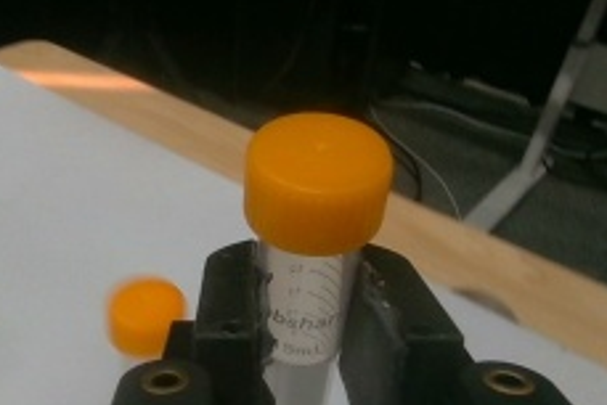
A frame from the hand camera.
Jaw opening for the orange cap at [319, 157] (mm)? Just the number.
16

